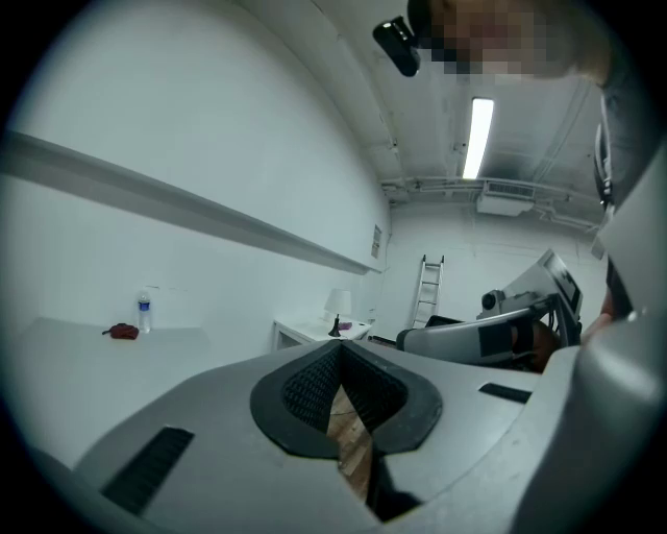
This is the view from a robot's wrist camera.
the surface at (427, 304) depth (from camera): 100.5 in
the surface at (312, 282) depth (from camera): 56.6 in
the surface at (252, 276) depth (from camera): 36.9 in
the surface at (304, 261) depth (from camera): 52.3 in
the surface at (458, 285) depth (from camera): 93.0 in
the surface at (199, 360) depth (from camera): 20.9 in
